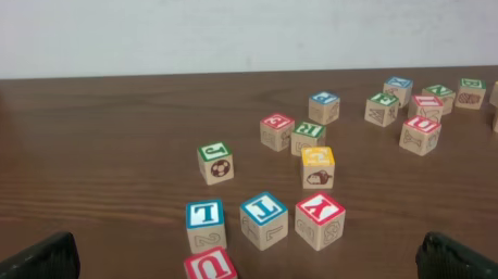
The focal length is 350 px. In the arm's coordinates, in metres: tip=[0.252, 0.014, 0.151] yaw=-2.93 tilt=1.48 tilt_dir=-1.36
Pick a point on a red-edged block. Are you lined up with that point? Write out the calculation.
Red-edged block: at (319, 219)
Going straight down, the gripper lands: below the image
Offset right in the image ≈ 0.053 m
Offset up in the image ≈ 0.138 m
Image right, in the arm's axes = (cos(yaw), sin(yaw)) = (cos(-2.93), sin(-2.93)) = (-0.978, -0.210)
Image up, in the arm's axes = (-sin(yaw), cos(yaw)) = (0.210, -0.978)
Move = offset right · image right + offset up · image up = 0.053 · (-0.978, -0.210) + 0.138 · (0.210, -0.978) = (-0.023, -0.146) m
Goal = tip + move = (0.252, 0.014) + (-0.023, -0.146) = (0.229, -0.132) m
Length of the move = √((-0.023)² + (-0.146)²) = 0.148 m
Lined up (within 0.02 m)? 0.148 ≥ 0.02, so no
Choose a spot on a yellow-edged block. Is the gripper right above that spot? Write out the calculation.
Yellow-edged block: at (318, 165)
Going straight down, the gripper lands: below the image
Offset right in the image ≈ 0.064 m
Offset up in the image ≈ 0.208 m
Image right, in the arm's axes = (cos(yaw), sin(yaw)) = (cos(-2.93), sin(-2.93)) = (-0.978, -0.210)
Image up, in the arm's axes = (-sin(yaw), cos(yaw)) = (0.210, -0.978)
Move = offset right · image right + offset up · image up = 0.064 · (-0.978, -0.210) + 0.208 · (0.210, -0.978) = (-0.019, -0.217) m
Goal = tip + move = (0.252, 0.014) + (-0.019, -0.217) = (0.233, -0.203) m
Length of the move = √((-0.019)² + (-0.217)²) = 0.218 m
Lined up (within 0.02 m)? 0.218 ≥ 0.02, so no
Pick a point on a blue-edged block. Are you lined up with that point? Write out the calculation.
Blue-edged block: at (207, 220)
Going straight down, the gripper lands: below the image
Offset right in the image ≈ -0.036 m
Offset up in the image ≈ 0.142 m
Image right, in the arm's axes = (cos(yaw), sin(yaw)) = (cos(-2.93), sin(-2.93)) = (-0.978, -0.210)
Image up, in the arm's axes = (-sin(yaw), cos(yaw)) = (0.210, -0.978)
Move = offset right · image right + offset up · image up = -0.036 · (-0.978, -0.210) + 0.142 · (0.210, -0.978) = (0.065, -0.131) m
Goal = tip + move = (0.252, 0.014) + (0.065, -0.131) = (0.317, -0.117) m
Length of the move = √(0.065² + (-0.131)²) = 0.146 m
Lined up (within 0.02 m)? 0.146 ≥ 0.02, so no
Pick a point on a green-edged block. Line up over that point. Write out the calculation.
Green-edged block: at (215, 162)
Going straight down, the gripper lands: below the image
Offset right in the image ≈ -0.035 m
Offset up in the image ≈ 0.223 m
Image right, in the arm's axes = (cos(yaw), sin(yaw)) = (cos(-2.93), sin(-2.93)) = (-0.978, -0.210)
Image up, in the arm's axes = (-sin(yaw), cos(yaw)) = (0.210, -0.978)
Move = offset right · image right + offset up · image up = -0.035 · (-0.978, -0.210) + 0.223 · (0.210, -0.978) = (0.081, -0.211) m
Goal = tip + move = (0.252, 0.014) + (0.081, -0.211) = (0.333, -0.197) m
Length of the move = √(0.081² + (-0.211)²) = 0.226 m
Lined up to begin with (within 0.02 m)? 0.226 ≥ 0.02, so no
